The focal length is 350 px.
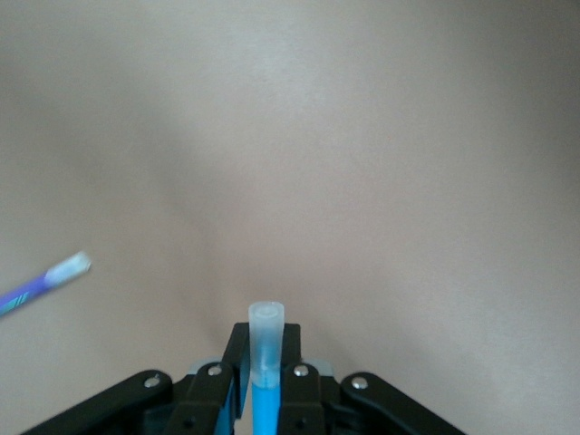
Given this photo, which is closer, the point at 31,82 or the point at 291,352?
the point at 291,352

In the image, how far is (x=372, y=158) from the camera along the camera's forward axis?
28.9 centimetres

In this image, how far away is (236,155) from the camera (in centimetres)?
30.1

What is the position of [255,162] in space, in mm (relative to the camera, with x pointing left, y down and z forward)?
(32, -48, 299)

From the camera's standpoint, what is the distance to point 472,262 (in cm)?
28.6

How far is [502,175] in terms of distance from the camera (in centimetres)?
28.0

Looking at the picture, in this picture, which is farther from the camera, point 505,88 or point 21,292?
point 21,292

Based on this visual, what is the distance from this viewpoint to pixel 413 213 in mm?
288

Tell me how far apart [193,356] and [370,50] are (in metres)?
0.305

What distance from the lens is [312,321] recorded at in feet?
0.990

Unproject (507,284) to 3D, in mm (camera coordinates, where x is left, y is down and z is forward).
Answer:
(-176, 53, 284)

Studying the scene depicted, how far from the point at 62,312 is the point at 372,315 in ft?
0.933

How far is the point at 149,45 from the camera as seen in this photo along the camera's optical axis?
0.995 feet

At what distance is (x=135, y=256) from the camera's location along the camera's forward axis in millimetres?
315

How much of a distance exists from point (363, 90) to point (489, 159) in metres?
0.116

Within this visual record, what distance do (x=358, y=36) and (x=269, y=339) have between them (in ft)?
0.822

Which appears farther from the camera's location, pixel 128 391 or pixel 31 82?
pixel 31 82
